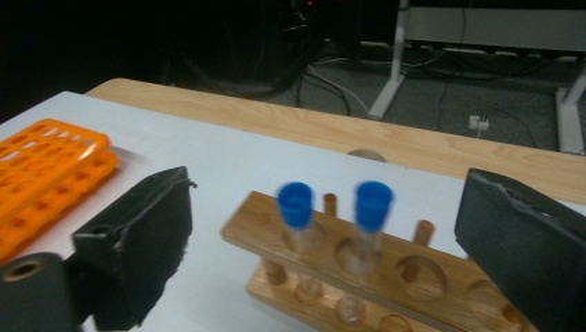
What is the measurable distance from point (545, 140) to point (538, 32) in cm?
45.3

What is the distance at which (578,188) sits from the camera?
11.45 inches

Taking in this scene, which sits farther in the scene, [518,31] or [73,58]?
[518,31]

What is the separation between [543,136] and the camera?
1227 mm

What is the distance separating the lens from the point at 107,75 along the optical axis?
1290 millimetres

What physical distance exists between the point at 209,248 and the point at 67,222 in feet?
0.537

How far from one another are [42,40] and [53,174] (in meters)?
1.081

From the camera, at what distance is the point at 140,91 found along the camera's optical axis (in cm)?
55.4

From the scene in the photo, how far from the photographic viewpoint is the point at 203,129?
403mm

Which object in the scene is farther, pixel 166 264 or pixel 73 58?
pixel 73 58

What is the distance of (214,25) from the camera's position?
1378 mm

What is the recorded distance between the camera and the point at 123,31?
1.323 m

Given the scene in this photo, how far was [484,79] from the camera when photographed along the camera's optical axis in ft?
5.199

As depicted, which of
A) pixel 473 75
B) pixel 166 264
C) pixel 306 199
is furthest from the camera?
pixel 473 75

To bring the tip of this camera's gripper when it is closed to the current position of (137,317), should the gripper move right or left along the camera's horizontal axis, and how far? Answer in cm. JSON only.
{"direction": "left", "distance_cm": 4.1}

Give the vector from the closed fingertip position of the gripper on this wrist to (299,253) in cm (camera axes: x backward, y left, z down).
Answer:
(-4.2, 0.5, 3.9)

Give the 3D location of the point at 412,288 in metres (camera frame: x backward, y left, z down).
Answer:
(-0.137, -0.055, 0.056)

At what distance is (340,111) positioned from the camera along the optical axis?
1533mm

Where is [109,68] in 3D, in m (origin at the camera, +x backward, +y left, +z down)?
(-1.298, 0.794, -0.422)

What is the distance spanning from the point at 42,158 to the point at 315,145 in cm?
30.0

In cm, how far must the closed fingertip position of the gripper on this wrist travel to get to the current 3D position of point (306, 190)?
2.1

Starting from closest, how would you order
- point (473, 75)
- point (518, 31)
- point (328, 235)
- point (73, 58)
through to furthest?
1. point (328, 235)
2. point (73, 58)
3. point (518, 31)
4. point (473, 75)

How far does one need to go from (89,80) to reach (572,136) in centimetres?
194.1

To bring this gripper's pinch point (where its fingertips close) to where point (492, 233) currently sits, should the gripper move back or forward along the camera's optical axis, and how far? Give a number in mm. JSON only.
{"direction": "back", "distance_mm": 39}

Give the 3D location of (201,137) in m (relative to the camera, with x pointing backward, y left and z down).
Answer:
(-0.389, 0.118, -0.036)

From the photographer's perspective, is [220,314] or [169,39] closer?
[220,314]

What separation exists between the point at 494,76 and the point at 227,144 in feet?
5.700
